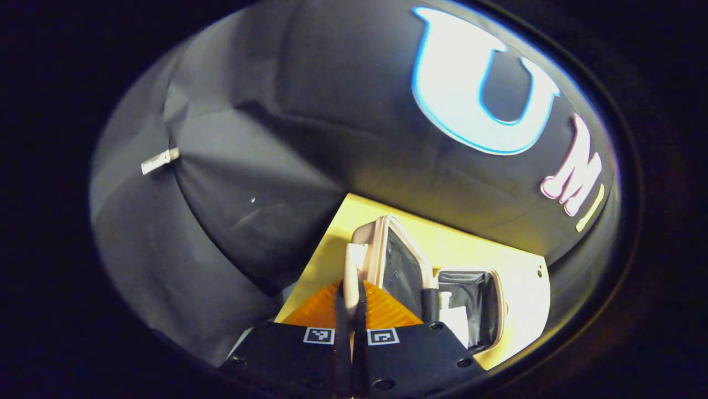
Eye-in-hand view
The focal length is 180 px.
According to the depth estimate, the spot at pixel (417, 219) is 586 mm from the camera.
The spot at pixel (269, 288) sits 686 mm from the camera.
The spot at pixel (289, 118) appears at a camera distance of 316 mm.
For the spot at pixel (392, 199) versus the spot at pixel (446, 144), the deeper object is the spot at pixel (392, 199).
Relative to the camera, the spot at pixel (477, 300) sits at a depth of 362 mm.
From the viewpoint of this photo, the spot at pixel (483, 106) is 182 mm away.
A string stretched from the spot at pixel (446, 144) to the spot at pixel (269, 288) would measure 911 mm.
